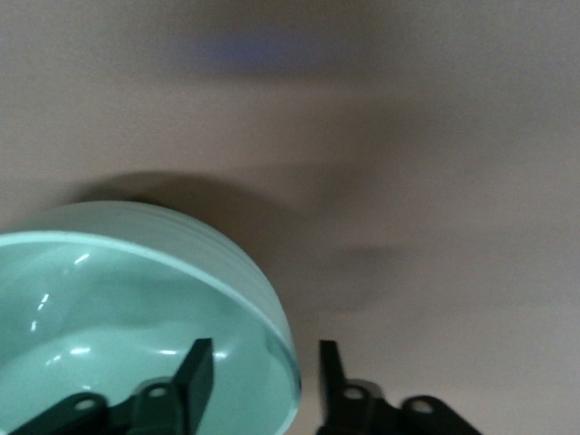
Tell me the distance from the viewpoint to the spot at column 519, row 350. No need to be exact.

Depth: 21 cm.

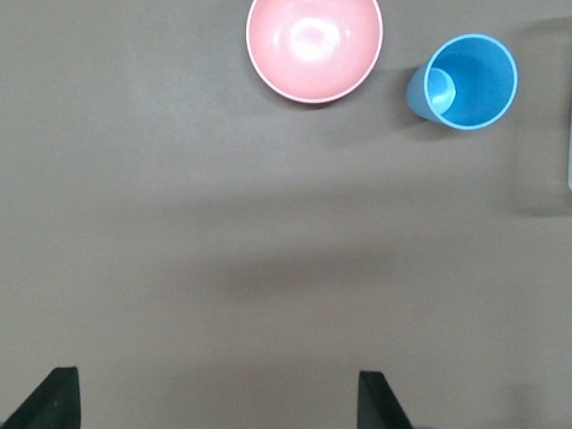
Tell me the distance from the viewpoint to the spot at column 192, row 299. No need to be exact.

Depth: 56 cm.

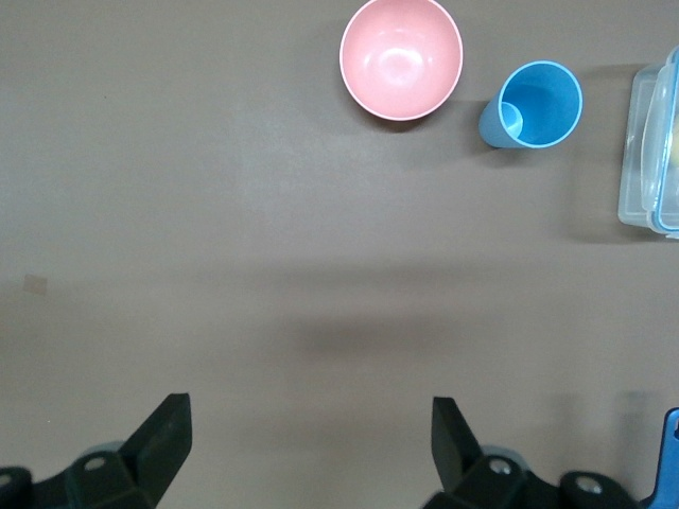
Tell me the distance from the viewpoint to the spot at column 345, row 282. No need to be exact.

Depth: 54 cm.

